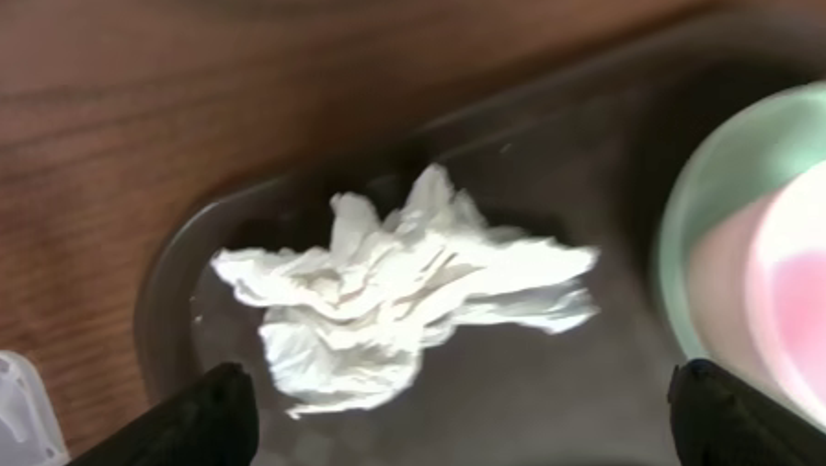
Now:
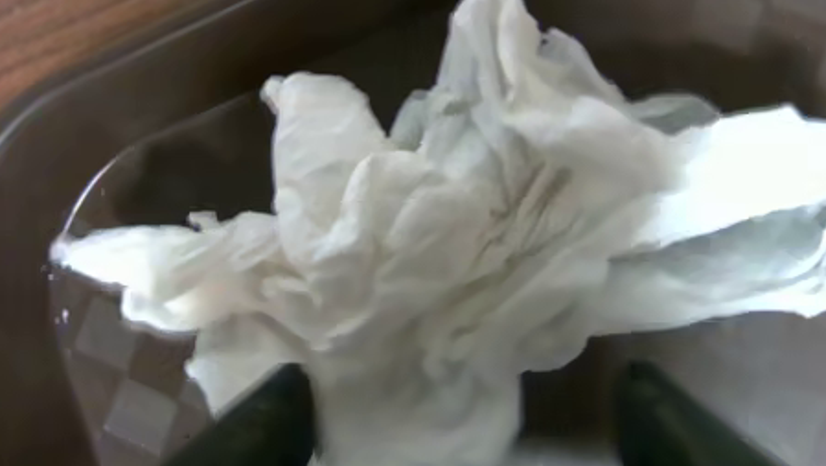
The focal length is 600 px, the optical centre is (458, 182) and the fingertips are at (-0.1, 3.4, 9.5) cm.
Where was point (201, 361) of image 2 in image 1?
[267, 327]
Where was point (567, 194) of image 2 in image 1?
[453, 263]
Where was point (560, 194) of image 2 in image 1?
[450, 263]
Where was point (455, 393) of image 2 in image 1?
[390, 349]
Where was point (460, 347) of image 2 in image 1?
[396, 327]
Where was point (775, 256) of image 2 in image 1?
[540, 303]
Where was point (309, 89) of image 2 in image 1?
[353, 201]
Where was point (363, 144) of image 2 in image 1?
[371, 228]
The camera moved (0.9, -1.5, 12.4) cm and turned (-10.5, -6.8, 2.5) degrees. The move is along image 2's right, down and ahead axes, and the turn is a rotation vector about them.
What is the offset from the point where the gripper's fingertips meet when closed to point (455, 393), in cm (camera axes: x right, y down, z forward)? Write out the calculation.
In image 1: (390, 349)
Lens distortion: small
Corrected for the turn = (390, 349) rotated by (10.5, 6.8, -2.5) degrees = (467, 236)
Shift in y = 236 − 393 = -157 px
Pixels from centre = 236 − 182 = 54 px
Depth = (focal length × move down − pixels from centre × move ahead) / shift = (600 × (-1.5) − 54 × 12.4) / (-157) = (-900 − 669.6) / (-157) = -1569.6 / (-157) = 10.0 cm
Right of the camera = (x − centre x) × depth / focal length = (455 − 458) × 10.0 / 600 = -0.1 cm
Down from the camera = (y − centre y) × depth / focal length = (393 − 182) × 10.0 / 600 = 3.5 cm
Offset = (right, down, depth) − fingertips = (-0.1, 3.5, 10.0) − (-0.1, 3.4, 9.5) = (0.0, 0.1, 0.5) cm
Would closing now pinch that exact spot? yes
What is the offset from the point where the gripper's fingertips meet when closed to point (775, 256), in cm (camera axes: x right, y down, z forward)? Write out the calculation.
In image 1: (540, 303)
Lens distortion: small
Corrected for the turn = (540, 303) rotated by (10.5, 6.8, -2.5) degrees = (615, 188)
Shift in x = 615 − 775 = -160 px
Pixels from centre = 615 − 458 = 157 px
Depth = (focal length × move right − pixels from centre × move ahead) / shift = (600 × 0.9 − 157 × 12.4) / (-160) = (540 − 1946.8) / (-160) = -1406.8 / (-160) = 8.8 cm
Right of the camera = (x − centre x) × depth / focal length = (775 − 458) × 8.8 / 600 = 4.6 cm
Down from the camera = (y − centre y) × depth / focal length = (256 − 182) × 8.8 / 600 = 1.1 cm
Offset = (right, down, depth) − fingertips = (4.6, 1.1, 8.8) − (-0.1, 3.4, 9.5) = (4.7, -2.3, -0.7) cm
Would closing now pinch that exact spot? no
